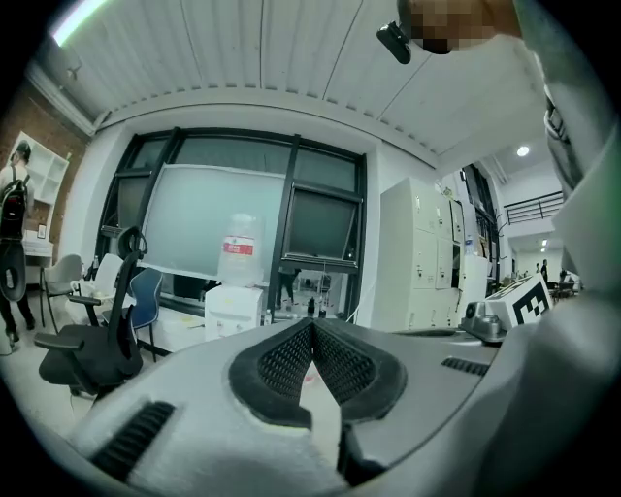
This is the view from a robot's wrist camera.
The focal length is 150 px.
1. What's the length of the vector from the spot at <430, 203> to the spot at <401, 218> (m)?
0.312 m
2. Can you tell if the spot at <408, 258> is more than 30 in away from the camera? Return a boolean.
true
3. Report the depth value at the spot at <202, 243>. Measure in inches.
52.1 in
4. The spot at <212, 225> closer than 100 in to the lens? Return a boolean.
true
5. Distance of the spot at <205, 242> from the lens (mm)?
1330 mm
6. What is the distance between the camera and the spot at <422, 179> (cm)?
159.7 cm
